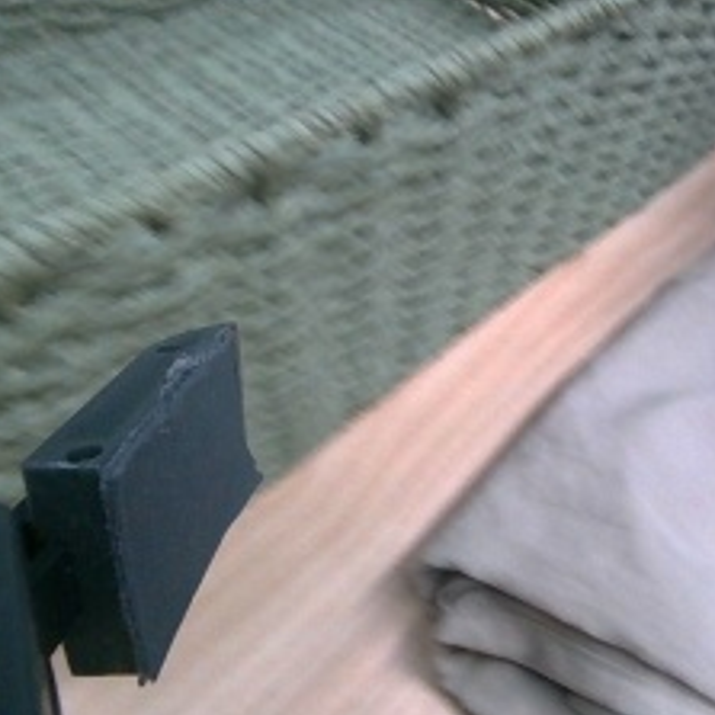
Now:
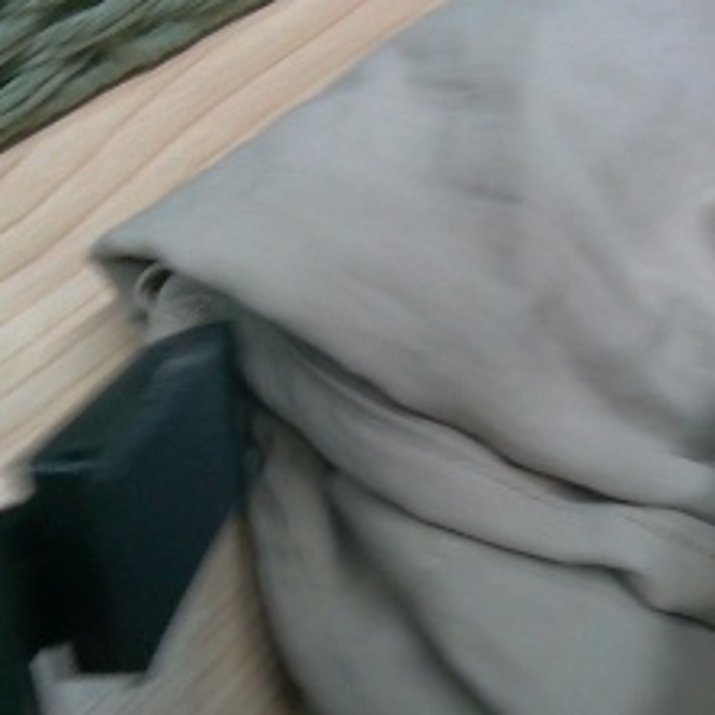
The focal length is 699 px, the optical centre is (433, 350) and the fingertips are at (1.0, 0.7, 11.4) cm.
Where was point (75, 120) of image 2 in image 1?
[337, 437]
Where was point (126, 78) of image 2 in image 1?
[362, 409]
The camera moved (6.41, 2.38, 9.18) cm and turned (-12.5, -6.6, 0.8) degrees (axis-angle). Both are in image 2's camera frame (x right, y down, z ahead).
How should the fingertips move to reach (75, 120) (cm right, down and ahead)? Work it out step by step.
Match in image 1: (337, 437)
Lens distortion: small
With the camera's turn undone = (337, 437) rotated by (12.5, 6.6, -0.8) degrees = (419, 284)
Disparity in x = 419 − 75 = 344 px
Pixels from centre = 419 − 433 = -14 px
Depth = (focal length × move right − pixels from centre × move ahead) / disparity = (699 × 6.41 − (-14) × 9.18) / 344 = (4480.59 − (-128.52)) / 344 = 4609.11 / 344 = 13.4 cm
Right of the camera = (x − centre x) × depth / focal length = (75 − 433) × 13.4 / 699 = -6.9 cm
Down from the camera = (y − centre y) × depth / focal length = (120 − 350) × 13.4 / 699 = -4.4 cm
From the fingertips = (right, down, depth) − fingertips = (-6.9, -4.4, 13.4) − (1.0, 0.7, 11.4) = (-7.9, -5.1, 2.0) cm
Between the fingers? no
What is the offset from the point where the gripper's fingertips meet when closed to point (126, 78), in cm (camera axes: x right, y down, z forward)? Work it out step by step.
Match in image 1: (362, 409)
Lens distortion: small
With the camera's turn undone = (362, 409) rotated by (12.5, 6.6, -0.8) degrees = (443, 256)
Disparity in x = 443 − 126 = 317 px
Pixels from centre = 443 − 433 = 10 px
Depth = (focal length × move right − pixels from centre × move ahead) / disparity = (699 × 6.41 − 10 × 9.18) / 317 = (4480.59 − 91.8) / 317 = 4388.79 / 317 = 13.8 cm
Right of the camera = (x − centre x) × depth / focal length = (126 − 433) × 13.8 / 699 = -6.1 cm
Down from the camera = (y − centre y) × depth / focal length = (78 − 350) × 13.8 / 699 = -5.4 cm
From the fingertips = (right, down, depth) − fingertips = (-6.1, -5.4, 13.8) − (1.0, 0.7, 11.4) = (-7.1, -6.1, 2.4) cm
Between the fingers? no
